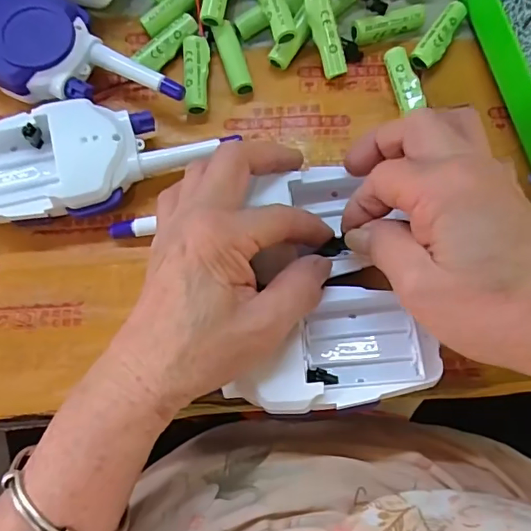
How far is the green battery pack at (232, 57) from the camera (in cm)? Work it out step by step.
Edge pixels: (221, 23), (244, 94)
Physical span ≈ 4.8 cm
Apparent span = √((244 - 221)² + (94 - 23)²) = 75 px
Focal length ≈ 500 px
Distance from the camera = focal length · physical span / apparent span = 500 · 4.8 / 75 = 32.0 cm
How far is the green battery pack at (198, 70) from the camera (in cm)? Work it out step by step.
Edge pixels: (195, 35), (197, 114)
Physical span ≈ 5.0 cm
Apparent span = √((197 - 195)² + (114 - 35)²) = 79 px
Distance from the camera = focal length · physical span / apparent span = 500 · 5.0 / 79 = 31.6 cm
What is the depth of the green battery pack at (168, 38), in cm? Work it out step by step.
Edge pixels: (140, 64), (194, 18)
Physical span ≈ 4.5 cm
Apparent span = √((194 - 140)² + (64 - 18)²) = 71 px
Distance from the camera = focal length · physical span / apparent span = 500 · 4.5 / 71 = 31.7 cm
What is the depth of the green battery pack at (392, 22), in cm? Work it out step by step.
Edge pixels: (351, 35), (425, 16)
Physical span ≈ 5.0 cm
Apparent span = √((425 - 351)² + (35 - 16)²) = 76 px
Distance from the camera = focal length · physical span / apparent span = 500 · 5.0 / 76 = 32.9 cm
